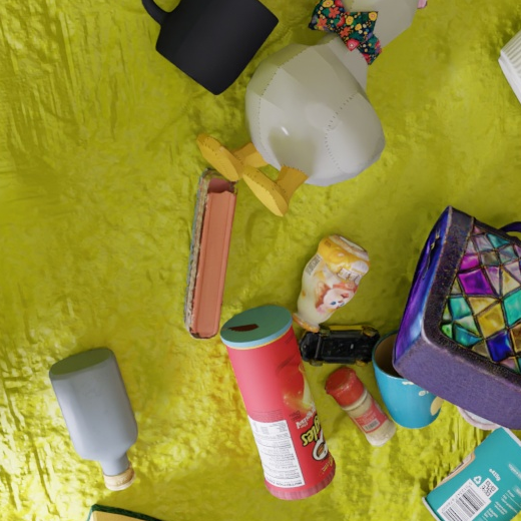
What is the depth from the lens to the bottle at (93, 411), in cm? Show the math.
Edge pixels: (77, 352), (123, 489)
True span across the line of sight: about 15.9 cm
Span in pixels = sqrt((123 - 77)^2 + (489 - 352)^2) = 145 px
Focal length: about 920 px
Depth = focal length * true span / span in pixels = 920 * 15.9 / 145 = 100.9 cm
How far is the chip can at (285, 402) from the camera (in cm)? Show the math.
Edge pixels: (251, 307), (306, 497)
True span across the line of sight: about 22.6 cm
Span in pixels = sqrt((306 - 251)^2 + (497 - 307)^2) = 198 px
Depth = focal length * true span / span in pixels = 920 * 22.6 / 198 = 105.0 cm
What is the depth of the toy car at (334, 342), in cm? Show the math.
Edge pixels: (298, 341), (378, 340)
True span across the line of sight: about 9.4 cm
Span in pixels = sqrt((378 - 298)^2 + (341 - 340)^2) = 80 px
Depth = focal length * true span / span in pixels = 920 * 9.4 / 80 = 108.1 cm
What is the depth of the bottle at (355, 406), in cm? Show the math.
Edge pixels: (332, 372), (389, 440)
True span across the line of sight: about 10.9 cm
Span in pixels = sqrt((389 - 332)^2 + (440 - 372)^2) = 89 px
Depth = focal length * true span / span in pixels = 920 * 10.9 / 89 = 112.7 cm
